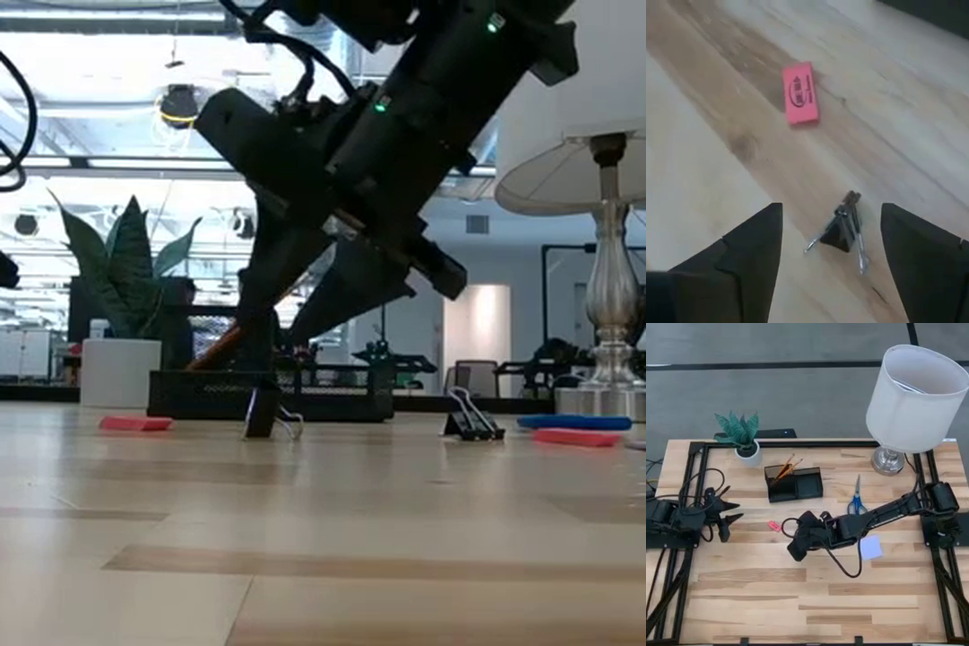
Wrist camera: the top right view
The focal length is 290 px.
* **depth diff the flat pink rectangular eraser near 801,92 - the tiny black binder clip near 842,230:** 57 mm
* **the spot at 928,14 depth value:** 197 mm
* **greater camera distance (the spot at 763,57, the spot at 869,257):** the spot at 763,57
